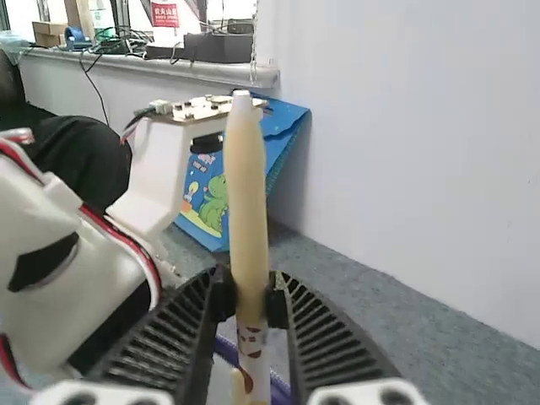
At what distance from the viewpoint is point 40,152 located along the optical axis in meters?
0.844

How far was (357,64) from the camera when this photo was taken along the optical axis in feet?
1.659

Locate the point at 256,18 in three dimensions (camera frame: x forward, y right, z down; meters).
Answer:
(0.614, -0.036, -0.296)

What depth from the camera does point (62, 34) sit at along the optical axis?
4.715 ft

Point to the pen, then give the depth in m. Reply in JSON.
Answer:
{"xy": [246, 219], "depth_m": 0.113}

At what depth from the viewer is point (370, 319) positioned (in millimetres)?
465

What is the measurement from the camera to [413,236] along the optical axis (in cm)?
51.5

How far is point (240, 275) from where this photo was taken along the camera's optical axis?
119 mm

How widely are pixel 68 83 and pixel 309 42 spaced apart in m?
1.170

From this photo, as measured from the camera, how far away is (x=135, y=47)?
1.146m

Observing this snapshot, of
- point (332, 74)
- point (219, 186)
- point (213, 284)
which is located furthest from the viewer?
point (219, 186)

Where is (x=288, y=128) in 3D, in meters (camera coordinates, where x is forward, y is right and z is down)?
(0.579, 0.016, -0.114)

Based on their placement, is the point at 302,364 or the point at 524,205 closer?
the point at 302,364

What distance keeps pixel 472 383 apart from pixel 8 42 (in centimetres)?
219.9

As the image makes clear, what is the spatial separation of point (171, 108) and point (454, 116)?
386 mm

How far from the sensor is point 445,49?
42.3 cm

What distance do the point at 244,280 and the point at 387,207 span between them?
0.444 m

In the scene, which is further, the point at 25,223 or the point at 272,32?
the point at 272,32
